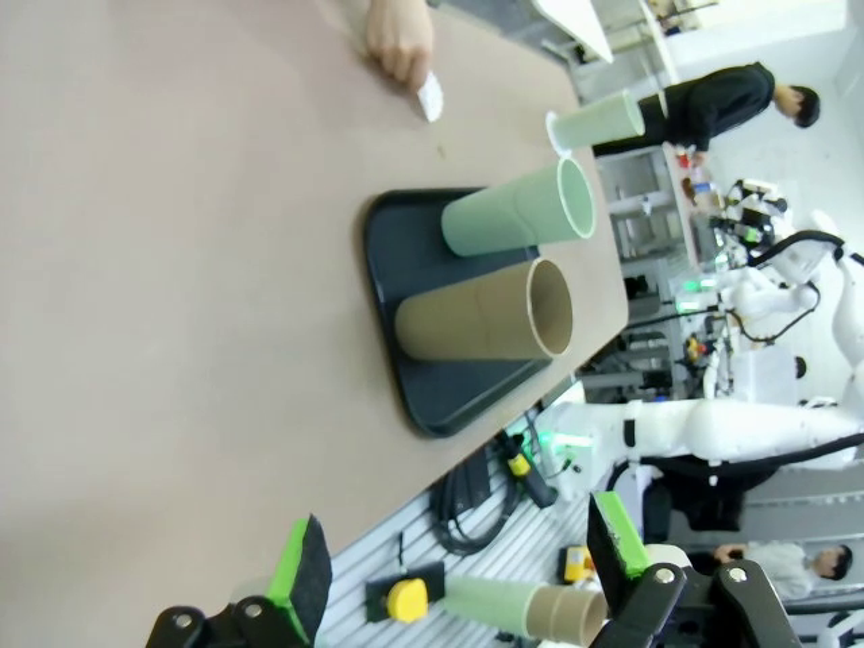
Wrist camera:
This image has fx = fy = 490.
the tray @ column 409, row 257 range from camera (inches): 20.3
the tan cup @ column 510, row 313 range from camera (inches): 15.1
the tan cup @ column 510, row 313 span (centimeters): 16.9
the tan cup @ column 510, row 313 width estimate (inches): 2.8
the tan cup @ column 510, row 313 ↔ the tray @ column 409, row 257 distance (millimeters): 168
